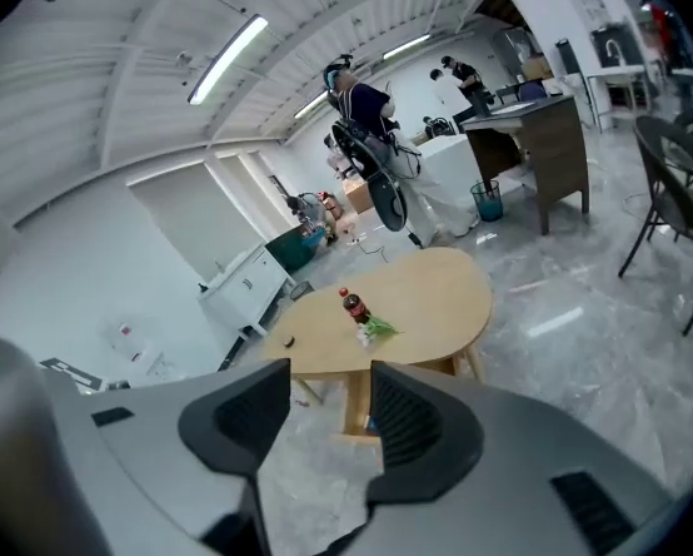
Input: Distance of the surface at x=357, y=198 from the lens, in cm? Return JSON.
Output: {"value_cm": 337.1}
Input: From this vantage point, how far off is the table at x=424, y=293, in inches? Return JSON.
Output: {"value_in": 24.2}
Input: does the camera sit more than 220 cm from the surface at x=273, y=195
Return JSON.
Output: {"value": true}
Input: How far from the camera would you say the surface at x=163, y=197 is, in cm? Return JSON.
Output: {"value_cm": 180.6}
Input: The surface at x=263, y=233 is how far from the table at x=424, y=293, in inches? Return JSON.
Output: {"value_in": 132.8}
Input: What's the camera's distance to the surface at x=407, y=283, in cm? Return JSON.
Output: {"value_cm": 69.9}
